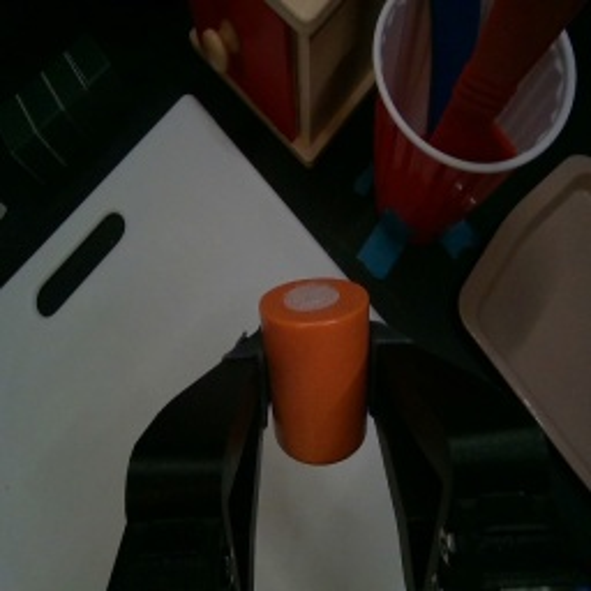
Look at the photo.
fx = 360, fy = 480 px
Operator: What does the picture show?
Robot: A black gripper holds an orange cylinder above a white cutting board, with a red cup, a wooden box and a beige tray nearby.
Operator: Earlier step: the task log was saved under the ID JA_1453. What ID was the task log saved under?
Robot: The task log was saved under the ID JA_1453.
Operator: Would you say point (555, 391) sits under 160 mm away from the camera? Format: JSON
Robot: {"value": false}
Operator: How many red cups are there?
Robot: There is one red cup.
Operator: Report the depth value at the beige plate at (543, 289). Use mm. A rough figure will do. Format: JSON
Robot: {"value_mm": 260}
